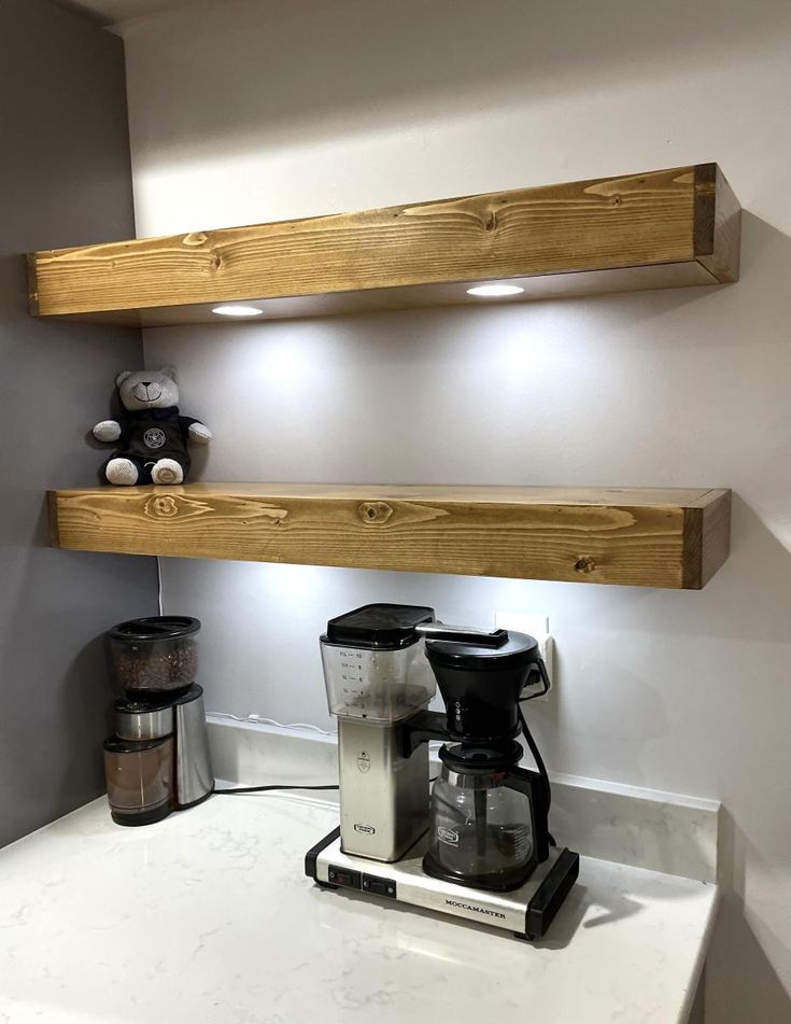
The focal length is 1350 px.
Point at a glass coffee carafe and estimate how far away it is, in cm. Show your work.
Pixel: (482, 818)
Opposite edges: (481, 887), (483, 747)
Size in pixels = sqrt((483 - 481)**2 + (887 - 747)**2) = 140 px
Real size ~ 15.5 cm
Depth = focal length * real size / size in pixels = 1350 * 15.5 / 140 = 149.5 cm
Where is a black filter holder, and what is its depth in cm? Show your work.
Pixel: (484, 685)
Opposite edges: (447, 734), (528, 636)
Size in pixels = sqrt((528 - 447)**2 + (734 - 636)**2) = 127 px
Real size ~ 13.9 cm
Depth = focal length * real size / size in pixels = 1350 * 13.9 / 127 = 147.8 cm
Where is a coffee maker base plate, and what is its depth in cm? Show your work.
Pixel: (449, 896)
Opposite edges: (305, 866), (563, 900)
Size in pixels = sqrt((563 - 305)**2 + (900 - 866)**2) = 260 px
Real size ~ 28.6 cm
Depth = focal length * real size / size in pixels = 1350 * 28.6 / 260 = 148.5 cm
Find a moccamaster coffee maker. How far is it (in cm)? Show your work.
Pixel: (474, 779)
Opposite edges: (383, 604), (490, 924)
Size in pixels = sqrt((490 - 383)**2 + (924 - 604)**2) = 337 px
Real size ~ 37.7 cm
Depth = focal length * real size / size in pixels = 1350 * 37.7 / 337 = 151.0 cm
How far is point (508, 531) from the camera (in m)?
1.388
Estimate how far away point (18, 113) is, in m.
1.623
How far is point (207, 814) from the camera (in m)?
1.732
